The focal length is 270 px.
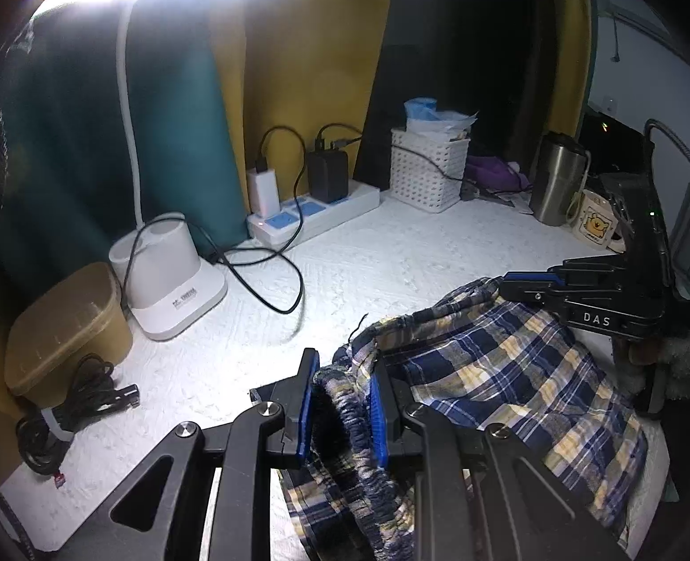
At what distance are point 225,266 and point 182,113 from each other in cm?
17.9

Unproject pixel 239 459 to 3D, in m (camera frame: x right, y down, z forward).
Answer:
(-0.027, 0.046, 0.055)

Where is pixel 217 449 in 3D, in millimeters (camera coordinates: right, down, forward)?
(-38, 50, 63)

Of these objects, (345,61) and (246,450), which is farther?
(345,61)

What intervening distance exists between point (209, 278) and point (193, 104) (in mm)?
173

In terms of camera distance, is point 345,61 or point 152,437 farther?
point 345,61

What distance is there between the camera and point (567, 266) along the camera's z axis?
0.190 metres

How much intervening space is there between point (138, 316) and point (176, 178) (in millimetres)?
139

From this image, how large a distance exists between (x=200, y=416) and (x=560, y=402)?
0.848ft

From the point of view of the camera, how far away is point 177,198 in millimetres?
224

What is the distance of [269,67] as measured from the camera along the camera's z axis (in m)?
0.221

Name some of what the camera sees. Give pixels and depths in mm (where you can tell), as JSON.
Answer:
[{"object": "plaid pants", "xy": [500, 372], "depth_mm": 147}, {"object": "coiled black cable", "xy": [74, 408]}, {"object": "power strip", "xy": [314, 212], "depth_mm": 330}, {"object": "tan lidded box", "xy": [65, 328]}]

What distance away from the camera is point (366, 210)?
383 millimetres

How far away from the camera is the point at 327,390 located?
104mm

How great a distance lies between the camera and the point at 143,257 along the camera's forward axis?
20.0 cm

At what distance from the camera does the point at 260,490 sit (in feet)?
0.154

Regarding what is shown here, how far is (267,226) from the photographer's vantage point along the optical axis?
30.7cm

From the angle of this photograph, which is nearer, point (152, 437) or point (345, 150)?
point (152, 437)
